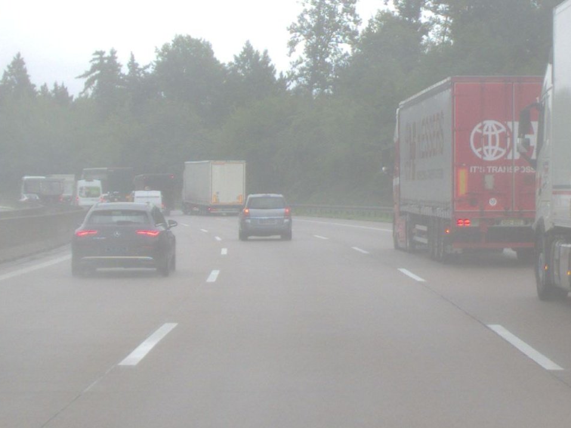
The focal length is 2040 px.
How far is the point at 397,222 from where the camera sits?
41.4 meters

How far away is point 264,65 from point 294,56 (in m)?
0.64

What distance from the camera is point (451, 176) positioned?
41.3 meters

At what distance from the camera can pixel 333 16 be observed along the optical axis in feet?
136

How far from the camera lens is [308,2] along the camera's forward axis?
135ft

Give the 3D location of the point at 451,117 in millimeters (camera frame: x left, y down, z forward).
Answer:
(-3344, -1950, 41193)

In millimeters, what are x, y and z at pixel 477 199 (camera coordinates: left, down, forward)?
(-3862, -289, 41017)

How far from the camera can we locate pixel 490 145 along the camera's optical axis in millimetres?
41179

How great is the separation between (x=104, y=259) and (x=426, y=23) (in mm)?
8964

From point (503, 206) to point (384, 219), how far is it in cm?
243

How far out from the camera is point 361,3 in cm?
4119

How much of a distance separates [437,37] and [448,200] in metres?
6.82

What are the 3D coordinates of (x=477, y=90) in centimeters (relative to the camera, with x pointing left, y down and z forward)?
(-386, -247, 4108)

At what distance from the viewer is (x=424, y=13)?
4110cm

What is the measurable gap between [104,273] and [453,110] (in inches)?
349

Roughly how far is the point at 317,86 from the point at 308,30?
1146 mm

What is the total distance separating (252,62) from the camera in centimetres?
4128

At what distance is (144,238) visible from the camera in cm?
3639
